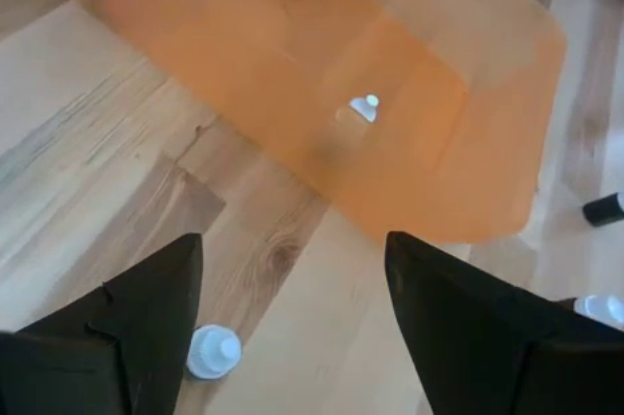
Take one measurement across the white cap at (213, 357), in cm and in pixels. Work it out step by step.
Real span ≈ 1.8 cm
Opposite edges: (209, 379), (220, 328)
Span in pixels = √((220 - 209)² + (379 - 328)²) = 52 px
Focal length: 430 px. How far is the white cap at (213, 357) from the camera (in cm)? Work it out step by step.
Depth = focal length × real span / span in pixels = 430 × 1.8 / 52 = 14.9 cm
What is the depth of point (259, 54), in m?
0.18
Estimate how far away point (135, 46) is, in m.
0.22
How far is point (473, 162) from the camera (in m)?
0.25
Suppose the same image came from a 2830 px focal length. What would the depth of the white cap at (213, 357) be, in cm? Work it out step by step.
Depth = focal length × real span / span in pixels = 2830 × 1.8 / 52 = 98.0 cm
